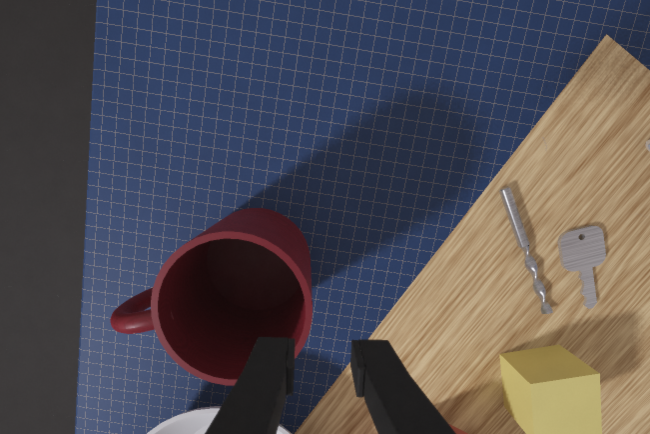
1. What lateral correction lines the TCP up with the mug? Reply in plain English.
Probably 5.7 cm to the left.
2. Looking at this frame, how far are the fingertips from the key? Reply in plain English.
The fingertips are 22.2 cm from the key.
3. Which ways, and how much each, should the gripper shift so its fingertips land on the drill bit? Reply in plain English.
Should be 13.3 cm to the right, 0.1 cm up and 13.5 cm forward.
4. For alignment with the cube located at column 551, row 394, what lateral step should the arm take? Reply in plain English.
It comes to 14.1 cm to the right.
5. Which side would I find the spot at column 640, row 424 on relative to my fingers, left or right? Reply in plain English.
Right, that's it.
